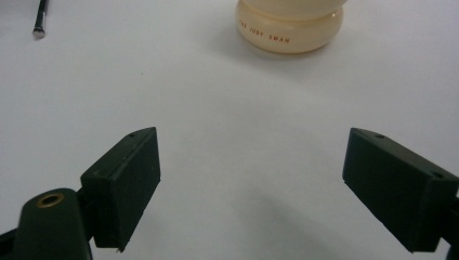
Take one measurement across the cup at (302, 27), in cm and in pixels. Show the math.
Actual size ≈ 9.0 cm
Edge pixels: (238, 27), (340, 27)
Apparent size = 340 - 238 = 102 px
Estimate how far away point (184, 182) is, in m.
0.15
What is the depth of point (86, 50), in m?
0.24
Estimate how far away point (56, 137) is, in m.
0.17
